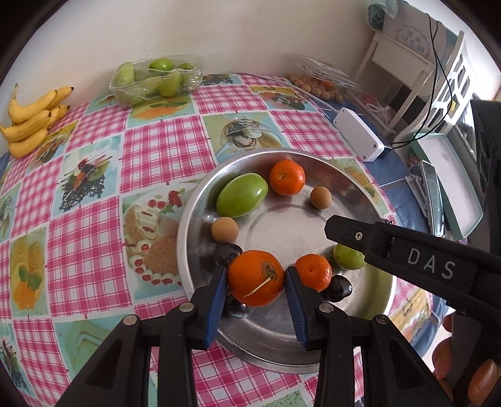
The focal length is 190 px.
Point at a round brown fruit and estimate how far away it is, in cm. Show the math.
Pixel: (225, 228)
Opposite edges: (211, 229), (238, 229)
Apparent size = 238 − 211 = 27 px
Real size ≈ 2.5 cm
Depth = focal length × real size / apparent size = 190 × 2.5 / 27 = 17.6 cm
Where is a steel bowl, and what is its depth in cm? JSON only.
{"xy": [286, 226], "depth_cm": 20.9}
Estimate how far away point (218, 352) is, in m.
0.14
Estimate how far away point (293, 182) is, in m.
0.20
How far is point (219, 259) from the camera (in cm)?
16.0
